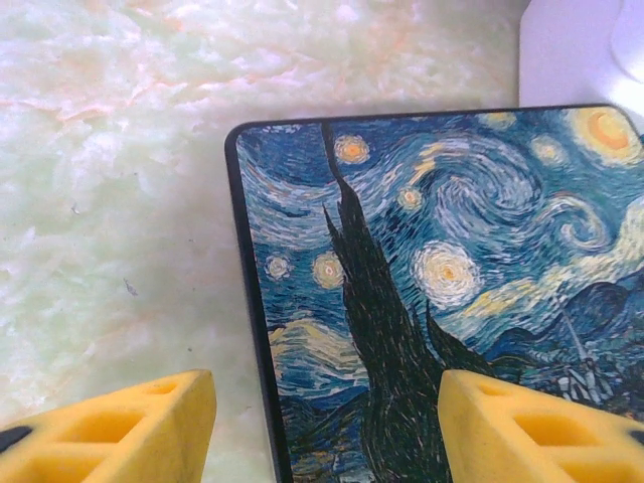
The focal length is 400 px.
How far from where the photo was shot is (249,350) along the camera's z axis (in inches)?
9.04

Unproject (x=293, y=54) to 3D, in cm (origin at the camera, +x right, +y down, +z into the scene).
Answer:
(-2.4, -15.3, 32.4)

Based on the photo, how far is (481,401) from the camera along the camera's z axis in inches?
2.91

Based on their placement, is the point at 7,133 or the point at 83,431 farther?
the point at 7,133

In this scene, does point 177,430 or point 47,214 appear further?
point 47,214

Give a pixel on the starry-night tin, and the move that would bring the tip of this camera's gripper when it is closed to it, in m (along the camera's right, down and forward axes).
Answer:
(443, 282), offset (0.052, -0.012, 0.077)

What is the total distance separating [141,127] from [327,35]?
0.578 ft

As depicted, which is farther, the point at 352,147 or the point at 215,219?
the point at 215,219

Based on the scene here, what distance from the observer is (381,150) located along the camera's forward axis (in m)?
0.194

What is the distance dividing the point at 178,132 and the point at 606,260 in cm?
26.9

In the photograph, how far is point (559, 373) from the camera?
0.168 meters

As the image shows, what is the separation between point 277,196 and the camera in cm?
17.3

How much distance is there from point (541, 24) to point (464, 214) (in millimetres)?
231

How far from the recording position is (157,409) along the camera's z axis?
70mm

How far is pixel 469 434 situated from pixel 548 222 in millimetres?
153

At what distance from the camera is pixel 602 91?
24.8 centimetres

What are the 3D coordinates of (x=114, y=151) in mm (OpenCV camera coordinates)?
(-139, -60, 262)

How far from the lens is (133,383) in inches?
8.36
